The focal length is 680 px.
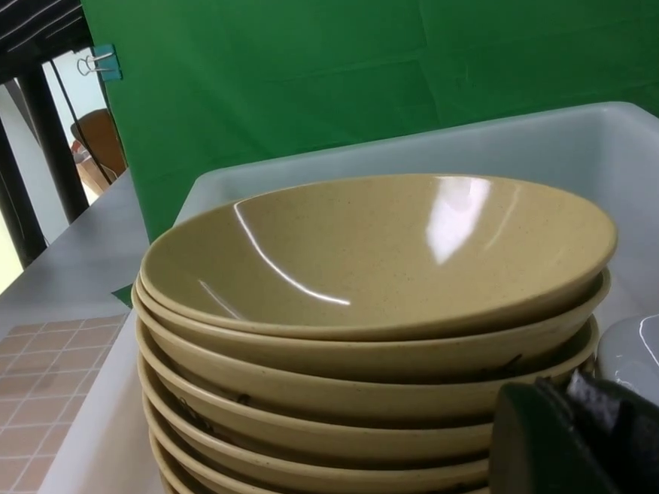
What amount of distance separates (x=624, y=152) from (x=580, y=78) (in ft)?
0.30

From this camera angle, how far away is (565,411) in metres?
0.10

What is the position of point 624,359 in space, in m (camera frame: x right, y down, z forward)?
(0.138, 0.053, 0.325)

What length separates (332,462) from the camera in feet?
0.80

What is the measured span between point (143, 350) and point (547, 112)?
49.4 cm

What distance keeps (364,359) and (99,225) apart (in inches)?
34.22

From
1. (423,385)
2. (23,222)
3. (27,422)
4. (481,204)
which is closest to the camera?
(423,385)

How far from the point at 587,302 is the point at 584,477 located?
196 mm

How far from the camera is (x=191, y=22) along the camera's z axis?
0.63 m

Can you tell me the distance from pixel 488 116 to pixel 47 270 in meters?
0.60

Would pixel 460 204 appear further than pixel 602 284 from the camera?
Yes

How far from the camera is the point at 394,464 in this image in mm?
244

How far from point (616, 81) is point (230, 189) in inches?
15.01

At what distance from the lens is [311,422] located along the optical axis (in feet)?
0.78

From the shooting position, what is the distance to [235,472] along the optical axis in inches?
10.25

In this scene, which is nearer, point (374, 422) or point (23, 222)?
point (374, 422)

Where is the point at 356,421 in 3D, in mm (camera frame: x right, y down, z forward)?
(9, 62, 239)

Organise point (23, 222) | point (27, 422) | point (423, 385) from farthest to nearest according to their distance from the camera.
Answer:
point (23, 222), point (27, 422), point (423, 385)

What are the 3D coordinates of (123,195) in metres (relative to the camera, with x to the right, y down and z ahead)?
(-0.346, -0.087, 1.132)

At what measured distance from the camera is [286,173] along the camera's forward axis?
2.203 ft

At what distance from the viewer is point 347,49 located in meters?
0.65

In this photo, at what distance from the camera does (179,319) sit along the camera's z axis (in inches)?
10.08

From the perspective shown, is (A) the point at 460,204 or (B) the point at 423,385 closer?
(B) the point at 423,385
